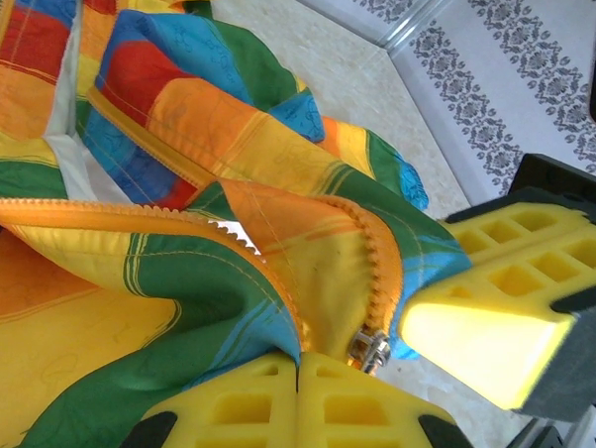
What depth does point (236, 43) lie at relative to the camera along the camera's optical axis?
1.099ft

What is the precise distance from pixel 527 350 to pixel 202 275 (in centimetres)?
8.2

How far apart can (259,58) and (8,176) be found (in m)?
0.229

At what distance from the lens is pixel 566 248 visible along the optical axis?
4.23 inches

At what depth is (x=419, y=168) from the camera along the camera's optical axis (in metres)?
0.637

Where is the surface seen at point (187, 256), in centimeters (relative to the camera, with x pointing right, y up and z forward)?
(-2.9, -0.8, 10.1)

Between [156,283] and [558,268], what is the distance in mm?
109

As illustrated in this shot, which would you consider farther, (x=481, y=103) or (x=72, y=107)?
(x=481, y=103)

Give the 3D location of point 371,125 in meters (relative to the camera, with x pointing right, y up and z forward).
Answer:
(0.113, 0.151, 0.601)

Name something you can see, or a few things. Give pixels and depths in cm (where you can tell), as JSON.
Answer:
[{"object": "small metal slider", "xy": [370, 348], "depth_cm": 9.8}, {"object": "jacket", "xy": [182, 286], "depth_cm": 10.2}, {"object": "orange zipper teeth", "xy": [133, 219]}]

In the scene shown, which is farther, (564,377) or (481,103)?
(481,103)

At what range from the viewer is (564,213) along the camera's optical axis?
11.9cm

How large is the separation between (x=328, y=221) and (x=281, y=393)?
45 mm

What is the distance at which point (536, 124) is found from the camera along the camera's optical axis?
26.98 inches

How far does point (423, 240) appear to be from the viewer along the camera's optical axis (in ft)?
0.349

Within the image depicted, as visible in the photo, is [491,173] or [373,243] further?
[491,173]

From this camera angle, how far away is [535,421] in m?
0.471

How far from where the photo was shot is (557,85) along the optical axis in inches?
26.06
